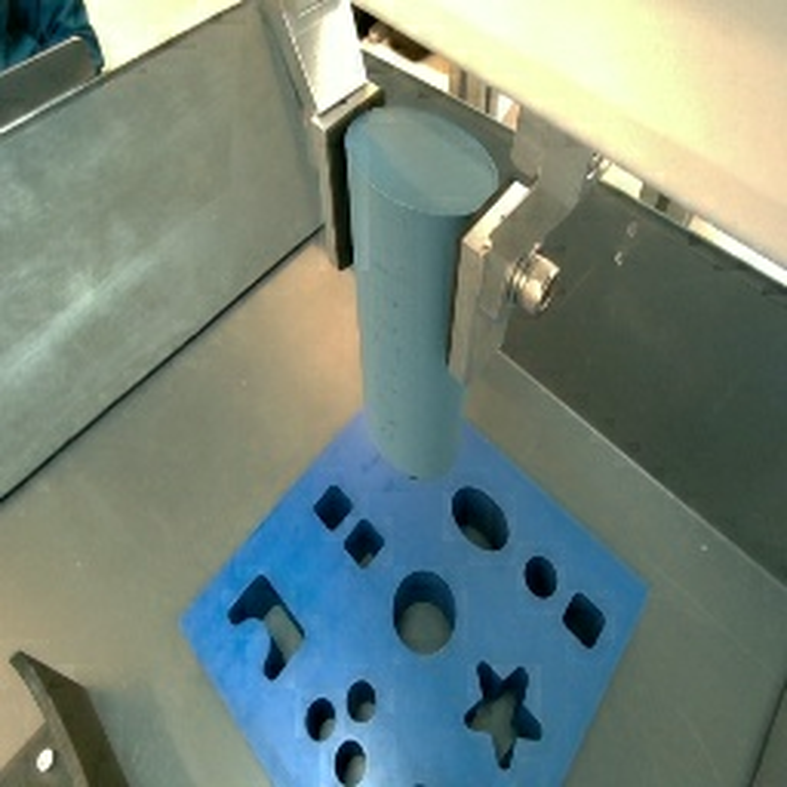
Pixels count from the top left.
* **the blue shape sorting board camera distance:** 31.7 cm
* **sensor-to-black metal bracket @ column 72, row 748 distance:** 28.6 cm
